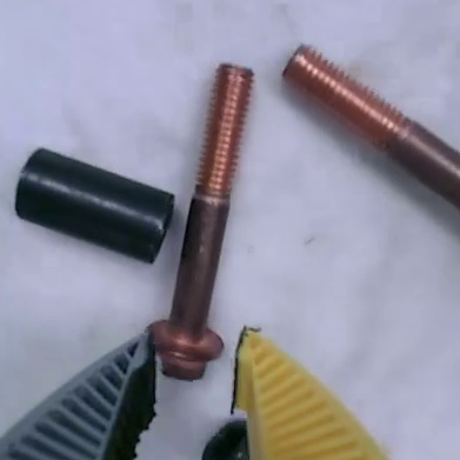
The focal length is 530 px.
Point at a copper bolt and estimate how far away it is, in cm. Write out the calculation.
Position in the image: (186, 342)
Opposite edges: (182, 379), (217, 69)
Span in pixels = sqrt((217 - 182)^2 + (379 - 69)^2) = 312 px
True span: about 7.5 cm
Distance = focal length * true span / span in pixels = 530 * 7.5 / 312 = 12.7 cm
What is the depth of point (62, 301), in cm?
14.9
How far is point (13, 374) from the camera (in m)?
0.158
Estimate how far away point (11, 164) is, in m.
0.137
